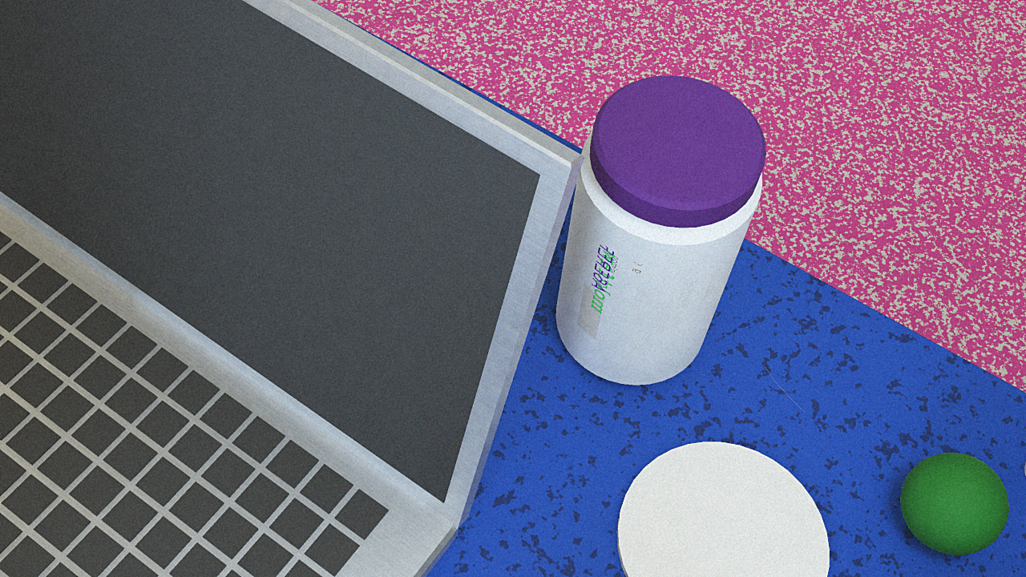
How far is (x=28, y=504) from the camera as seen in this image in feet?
1.509

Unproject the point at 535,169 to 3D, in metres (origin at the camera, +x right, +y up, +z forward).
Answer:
(0.007, 0.036, 0.341)

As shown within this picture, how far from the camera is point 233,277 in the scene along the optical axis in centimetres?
46.2

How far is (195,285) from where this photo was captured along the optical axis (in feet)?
1.579

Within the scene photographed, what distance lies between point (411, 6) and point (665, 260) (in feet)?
4.839

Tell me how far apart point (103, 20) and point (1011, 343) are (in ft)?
4.583

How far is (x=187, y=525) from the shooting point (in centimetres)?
46.0

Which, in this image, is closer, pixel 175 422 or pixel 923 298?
pixel 175 422

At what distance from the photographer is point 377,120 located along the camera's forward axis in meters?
0.368

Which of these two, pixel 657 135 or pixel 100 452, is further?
pixel 100 452

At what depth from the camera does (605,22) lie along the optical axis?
181.6 cm

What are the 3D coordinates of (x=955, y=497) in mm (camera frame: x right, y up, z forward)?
(180, -85, 453)

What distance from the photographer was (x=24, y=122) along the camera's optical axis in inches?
19.29

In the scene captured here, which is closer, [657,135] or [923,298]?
[657,135]

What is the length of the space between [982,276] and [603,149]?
1.330m

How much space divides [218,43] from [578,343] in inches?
8.15

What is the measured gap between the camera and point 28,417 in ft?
1.581
